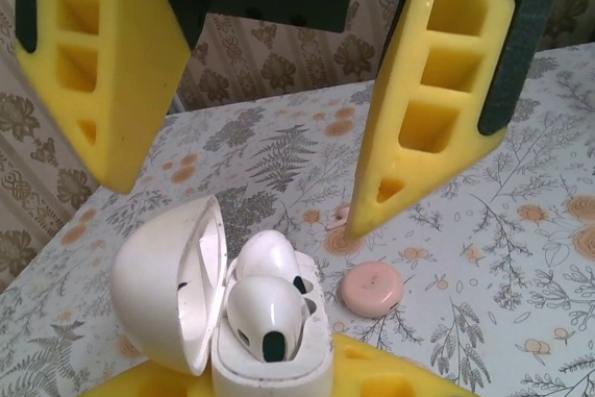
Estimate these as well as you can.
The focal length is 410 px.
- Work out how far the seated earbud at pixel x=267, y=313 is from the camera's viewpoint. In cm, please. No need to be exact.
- Roughly 6 cm.
